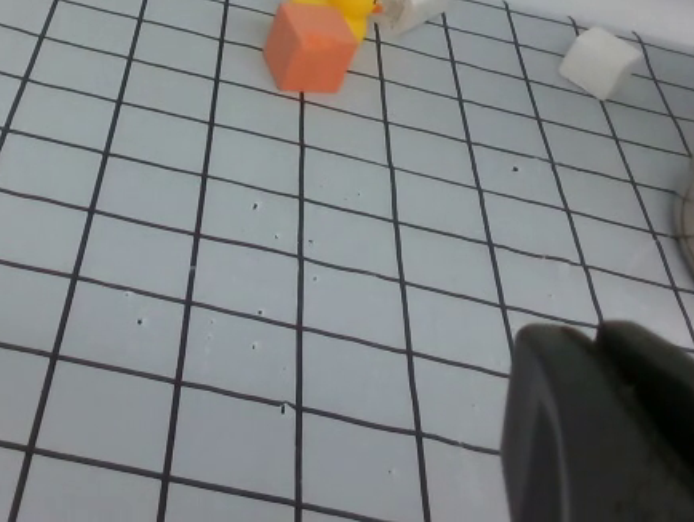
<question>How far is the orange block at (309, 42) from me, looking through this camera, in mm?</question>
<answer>Its depth is about 531 millimeters.</answer>
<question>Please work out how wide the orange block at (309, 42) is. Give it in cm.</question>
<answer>My estimate is 5.2 centimeters.</answer>
